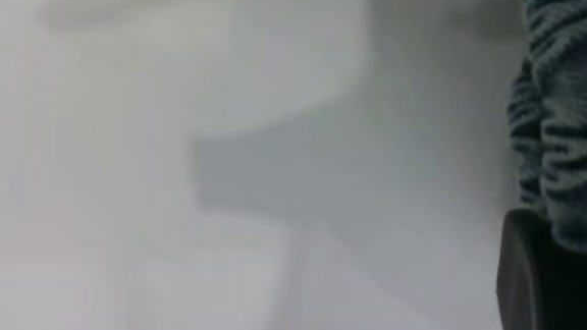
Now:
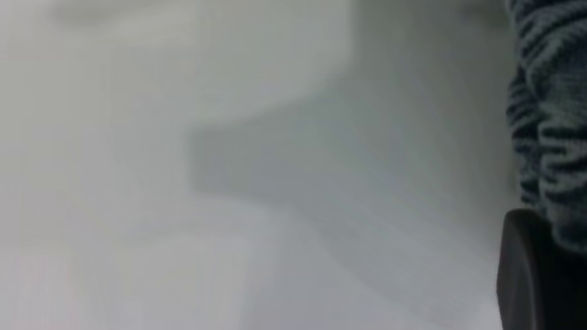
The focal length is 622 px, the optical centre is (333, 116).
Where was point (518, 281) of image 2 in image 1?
on the gripper
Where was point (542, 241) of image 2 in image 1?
on the gripper
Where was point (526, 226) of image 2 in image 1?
on the gripper
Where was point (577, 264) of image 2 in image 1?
on the gripper
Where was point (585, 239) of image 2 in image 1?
on the gripper
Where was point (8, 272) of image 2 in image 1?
out of view
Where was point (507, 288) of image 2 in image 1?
on the gripper
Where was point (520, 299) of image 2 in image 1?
on the gripper
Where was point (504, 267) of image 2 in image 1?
on the gripper
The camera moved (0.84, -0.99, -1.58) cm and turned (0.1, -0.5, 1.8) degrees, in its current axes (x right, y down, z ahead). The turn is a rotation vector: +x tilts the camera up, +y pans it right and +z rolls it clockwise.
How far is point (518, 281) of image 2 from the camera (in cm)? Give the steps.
Match in image 1: it moves with the camera, so can't triangulate
Estimated depth ~ 11.3 cm
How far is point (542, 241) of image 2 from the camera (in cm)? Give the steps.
Match in image 1: it moves with the camera, so can't triangulate
Estimated depth ~ 11.2 cm
